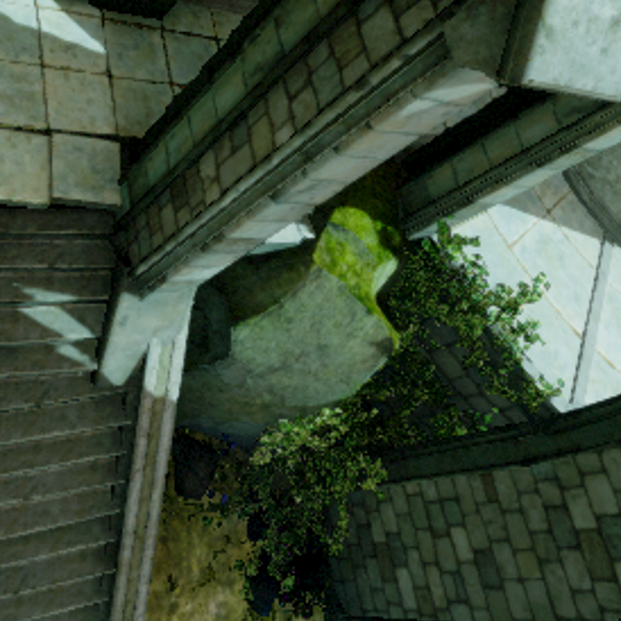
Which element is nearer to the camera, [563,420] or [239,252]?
[239,252]

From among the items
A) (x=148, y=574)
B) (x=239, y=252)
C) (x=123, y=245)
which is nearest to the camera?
(x=239, y=252)

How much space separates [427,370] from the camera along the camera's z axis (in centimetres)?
1132

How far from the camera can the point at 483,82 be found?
177 inches

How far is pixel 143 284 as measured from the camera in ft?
25.3

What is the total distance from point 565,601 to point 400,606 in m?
2.64

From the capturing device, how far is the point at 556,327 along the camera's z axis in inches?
450

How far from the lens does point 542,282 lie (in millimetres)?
10771

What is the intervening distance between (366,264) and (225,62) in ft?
13.8

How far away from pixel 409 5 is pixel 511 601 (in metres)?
7.18

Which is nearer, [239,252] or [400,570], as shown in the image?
[239,252]

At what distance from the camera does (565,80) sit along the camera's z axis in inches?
150

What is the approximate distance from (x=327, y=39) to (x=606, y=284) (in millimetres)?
9058

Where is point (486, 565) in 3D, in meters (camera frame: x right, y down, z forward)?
(1.99, 2.85, 9.36)

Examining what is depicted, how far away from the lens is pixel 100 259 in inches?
310

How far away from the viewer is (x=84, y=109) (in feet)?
25.0

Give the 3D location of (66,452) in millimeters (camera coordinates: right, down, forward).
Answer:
(-2816, 1556, 8499)

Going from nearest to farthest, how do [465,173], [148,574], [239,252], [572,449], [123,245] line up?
[239,252] < [123,245] < [572,449] < [465,173] < [148,574]

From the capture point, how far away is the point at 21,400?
786cm

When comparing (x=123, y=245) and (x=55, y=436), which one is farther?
(x=55, y=436)

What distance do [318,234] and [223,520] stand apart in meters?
4.62

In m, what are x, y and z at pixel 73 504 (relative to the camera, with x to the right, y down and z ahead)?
(-2.82, 2.20, 8.85)

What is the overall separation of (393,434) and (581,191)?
5382 mm
